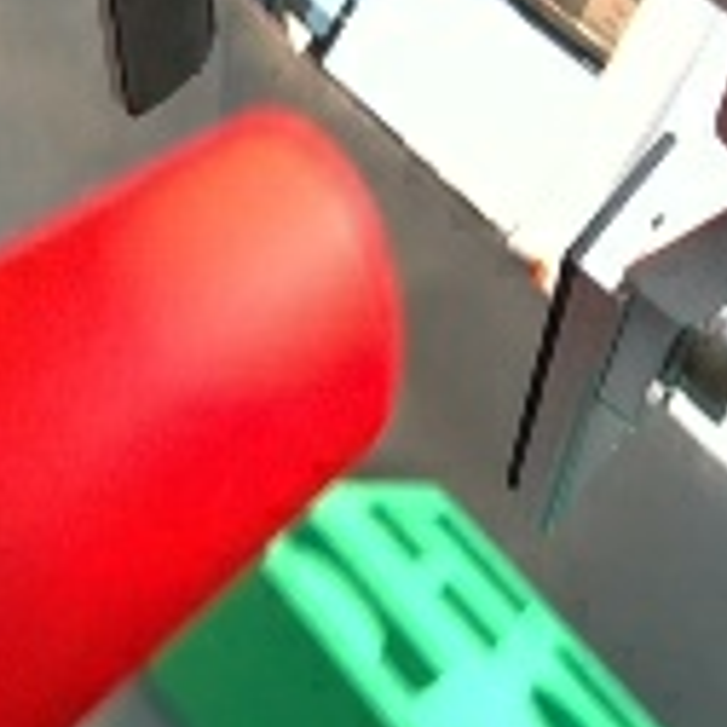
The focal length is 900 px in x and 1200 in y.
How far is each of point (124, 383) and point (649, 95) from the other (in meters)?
1.812

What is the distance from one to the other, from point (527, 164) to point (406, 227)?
131.9cm

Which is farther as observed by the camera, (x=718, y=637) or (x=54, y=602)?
(x=718, y=637)

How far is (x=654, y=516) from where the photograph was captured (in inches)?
20.47

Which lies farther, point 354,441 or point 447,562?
point 447,562

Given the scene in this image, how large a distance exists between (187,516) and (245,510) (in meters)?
0.011

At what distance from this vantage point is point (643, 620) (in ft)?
1.671

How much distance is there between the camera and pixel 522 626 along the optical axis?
1.311 ft

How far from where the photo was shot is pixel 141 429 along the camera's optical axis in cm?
11.1

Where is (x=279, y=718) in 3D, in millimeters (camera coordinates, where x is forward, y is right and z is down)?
(255, -24, 77)

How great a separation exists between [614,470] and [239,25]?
353 mm

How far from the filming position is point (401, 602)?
12.43 inches

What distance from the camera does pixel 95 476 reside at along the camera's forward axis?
4.17 inches

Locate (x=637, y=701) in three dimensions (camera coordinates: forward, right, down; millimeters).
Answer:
(500, 150, 140)

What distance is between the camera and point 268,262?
12.9cm

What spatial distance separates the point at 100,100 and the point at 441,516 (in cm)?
25.7

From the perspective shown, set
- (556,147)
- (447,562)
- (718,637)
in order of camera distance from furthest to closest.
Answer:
(556,147) > (718,637) > (447,562)

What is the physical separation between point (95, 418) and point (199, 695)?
0.568ft

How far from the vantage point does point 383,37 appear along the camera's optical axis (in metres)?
1.996

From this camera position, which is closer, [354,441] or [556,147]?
[354,441]

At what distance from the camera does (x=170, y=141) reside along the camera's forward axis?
0.565m

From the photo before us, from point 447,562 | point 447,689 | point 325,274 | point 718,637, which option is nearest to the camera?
point 325,274

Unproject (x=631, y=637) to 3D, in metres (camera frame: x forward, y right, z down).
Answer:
(0.509, 0.149, 0.115)
